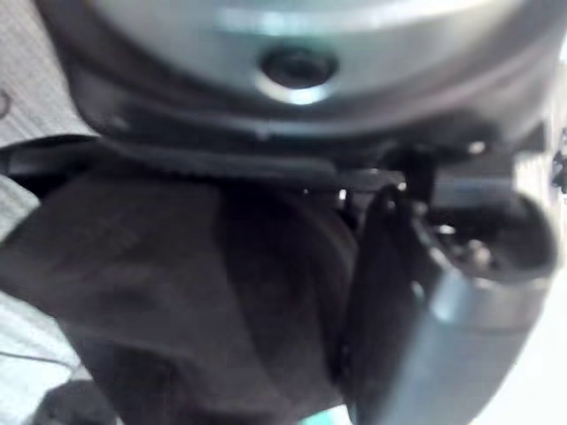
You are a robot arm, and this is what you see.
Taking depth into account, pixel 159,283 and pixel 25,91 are 63 cm apart.
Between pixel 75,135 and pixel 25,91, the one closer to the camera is pixel 75,135.
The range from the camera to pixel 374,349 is 6 cm.
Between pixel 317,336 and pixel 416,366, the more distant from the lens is pixel 317,336.
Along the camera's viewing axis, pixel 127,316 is 6 cm out.
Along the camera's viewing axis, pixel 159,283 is 6 cm out.
